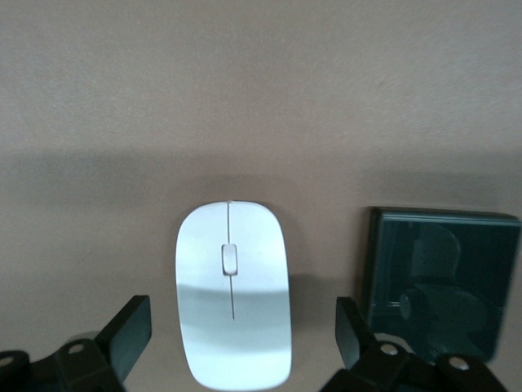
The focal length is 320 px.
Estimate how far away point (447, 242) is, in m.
0.160
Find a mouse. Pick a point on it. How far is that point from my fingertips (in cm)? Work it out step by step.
Where the fingertips would meet: at (243, 319), depth ~ 16.4 cm
Mouse: at (234, 292), depth ~ 15.4 cm
Ahead = object depth - fingertip depth = 15.4 - 16.4 = -1.0 cm
Right of the fingertips ~ -0.4 cm
Down from the fingertips ~ -1.7 cm
Distance = sqrt(ahead**2 + right**2 + down**2) = sqrt((-1.0)**2 + (-0.4)**2 + (-1.7)**2) = 2.0 cm
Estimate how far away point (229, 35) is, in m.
0.153
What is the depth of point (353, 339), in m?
0.124
